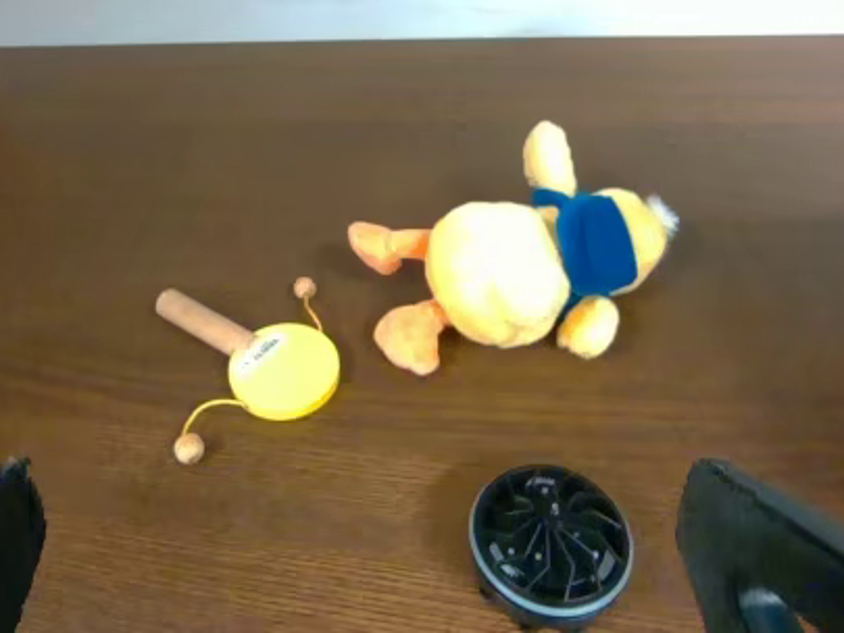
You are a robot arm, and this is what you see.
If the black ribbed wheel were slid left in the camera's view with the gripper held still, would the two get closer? Yes
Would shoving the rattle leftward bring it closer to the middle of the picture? No
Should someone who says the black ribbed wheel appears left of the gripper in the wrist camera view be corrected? Yes
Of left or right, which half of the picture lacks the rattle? Right
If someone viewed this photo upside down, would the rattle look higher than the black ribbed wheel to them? No
